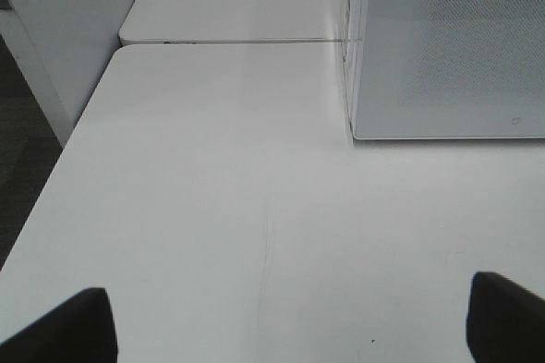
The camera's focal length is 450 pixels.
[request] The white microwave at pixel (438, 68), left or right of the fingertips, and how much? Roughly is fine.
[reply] About 15cm to the right.
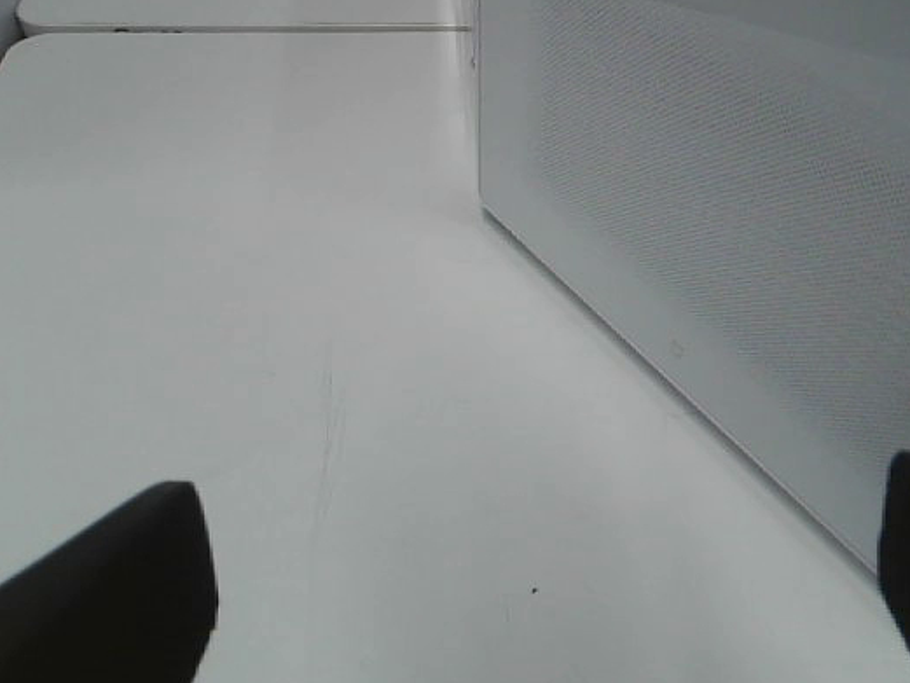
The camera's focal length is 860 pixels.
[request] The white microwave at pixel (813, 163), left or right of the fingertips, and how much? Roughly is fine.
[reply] About 10cm to the right.
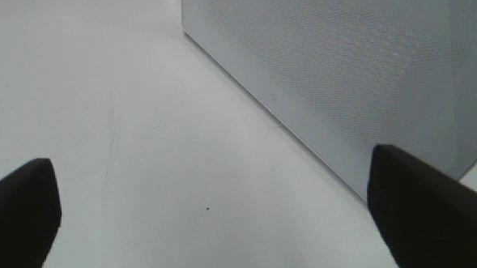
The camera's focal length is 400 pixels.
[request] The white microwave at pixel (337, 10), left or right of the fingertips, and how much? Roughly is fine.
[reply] About 10cm to the right.
